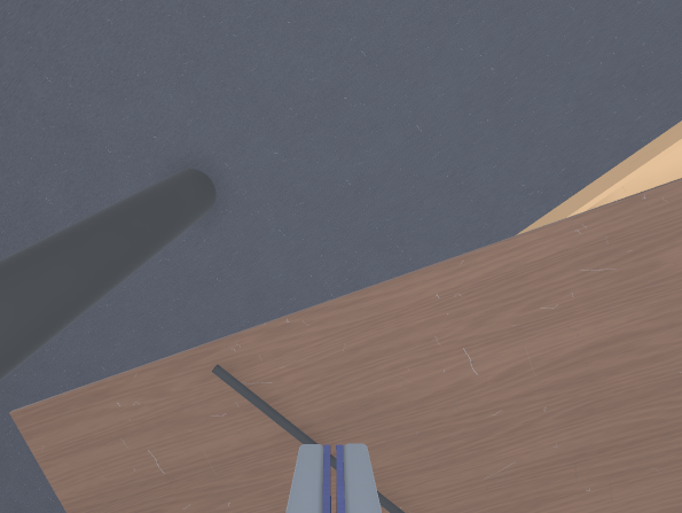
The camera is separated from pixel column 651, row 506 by 37 centimetres.
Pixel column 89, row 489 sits 39 centimetres from the camera.
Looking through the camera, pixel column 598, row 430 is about 36 centimetres away.
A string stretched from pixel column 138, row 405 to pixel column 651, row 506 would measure 30 centimetres.
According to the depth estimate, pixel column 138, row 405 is 38 centimetres from the camera.
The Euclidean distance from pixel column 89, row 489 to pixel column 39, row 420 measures 5 centimetres.
